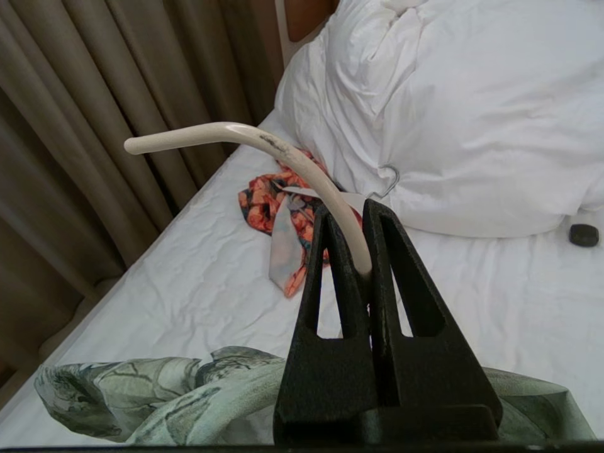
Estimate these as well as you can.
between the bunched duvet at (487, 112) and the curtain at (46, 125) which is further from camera The farther one is the curtain.
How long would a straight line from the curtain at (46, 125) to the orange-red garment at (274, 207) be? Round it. Estimated: 0.9 m.
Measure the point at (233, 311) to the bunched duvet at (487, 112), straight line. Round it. They're about 0.7 m apart.
